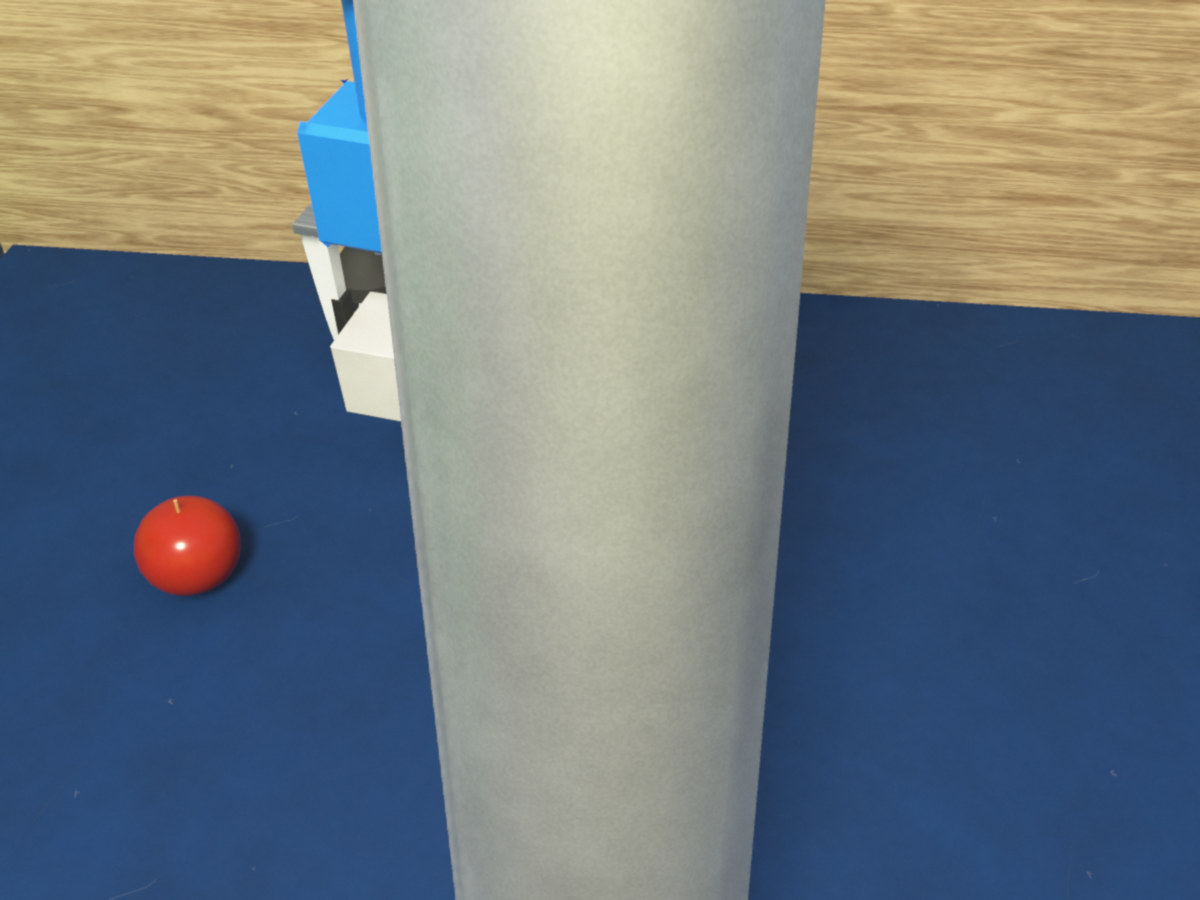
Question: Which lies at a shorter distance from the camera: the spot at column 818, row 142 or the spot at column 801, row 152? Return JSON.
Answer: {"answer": "spot at column 801, row 152"}

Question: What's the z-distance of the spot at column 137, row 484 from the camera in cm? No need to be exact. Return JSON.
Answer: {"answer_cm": 91}

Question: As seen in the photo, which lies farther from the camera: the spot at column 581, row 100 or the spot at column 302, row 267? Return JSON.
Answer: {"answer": "spot at column 302, row 267"}

